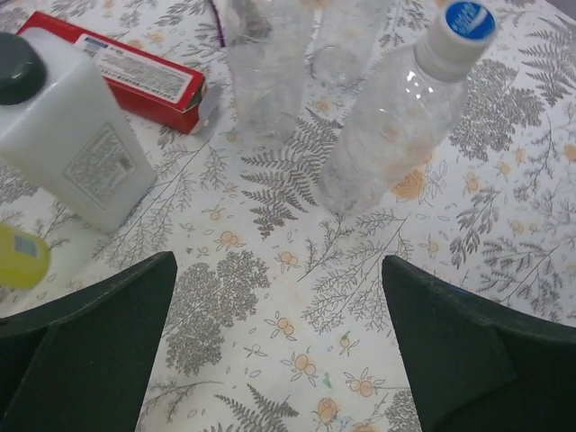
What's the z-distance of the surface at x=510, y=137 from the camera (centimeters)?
approximately 40.6 cm
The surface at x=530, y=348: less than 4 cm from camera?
no
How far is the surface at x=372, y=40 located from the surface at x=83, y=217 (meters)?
approximately 0.325 m
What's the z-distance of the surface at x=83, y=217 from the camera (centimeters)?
approximately 27.7 cm
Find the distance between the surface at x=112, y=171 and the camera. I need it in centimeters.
approximately 27.4 cm
